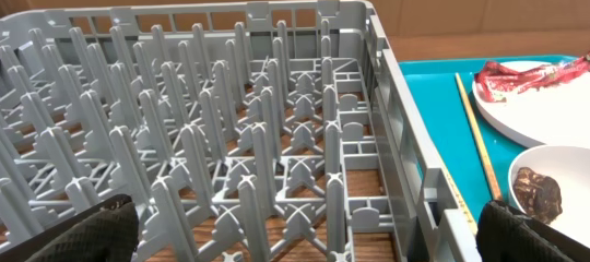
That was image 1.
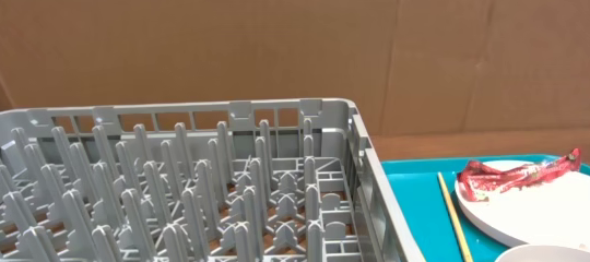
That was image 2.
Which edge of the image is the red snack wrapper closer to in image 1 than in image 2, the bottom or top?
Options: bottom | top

top

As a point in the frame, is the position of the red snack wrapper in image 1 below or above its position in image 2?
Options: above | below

above

